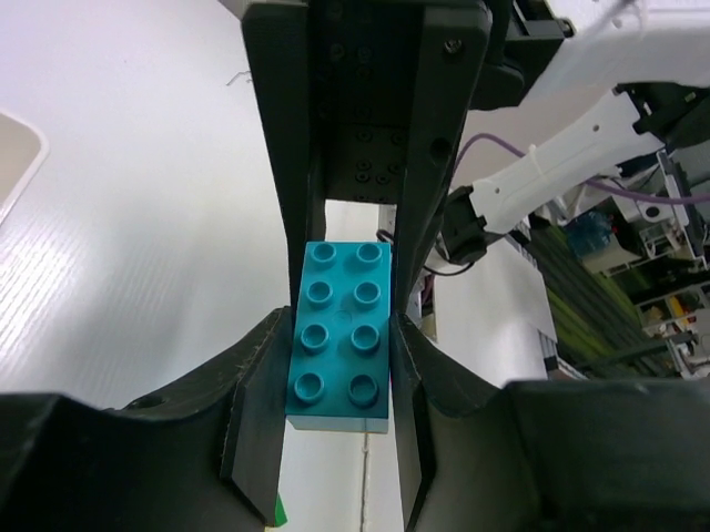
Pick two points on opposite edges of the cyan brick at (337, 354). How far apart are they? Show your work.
True span: about 6.5 cm
Edge pixels: (336, 431), (339, 242)
Apparent span = sqrt((339 - 336)^2 + (431 - 242)^2) = 189 px
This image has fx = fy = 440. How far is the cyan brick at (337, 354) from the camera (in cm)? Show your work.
Depth = focal length * true span / apparent span = 440 * 6.5 / 189 = 15.1 cm
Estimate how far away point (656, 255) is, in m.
4.948
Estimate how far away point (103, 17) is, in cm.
44.9
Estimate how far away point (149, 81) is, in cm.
45.9
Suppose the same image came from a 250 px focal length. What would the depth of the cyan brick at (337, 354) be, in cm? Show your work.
Depth = focal length * true span / apparent span = 250 * 6.5 / 189 = 8.6 cm
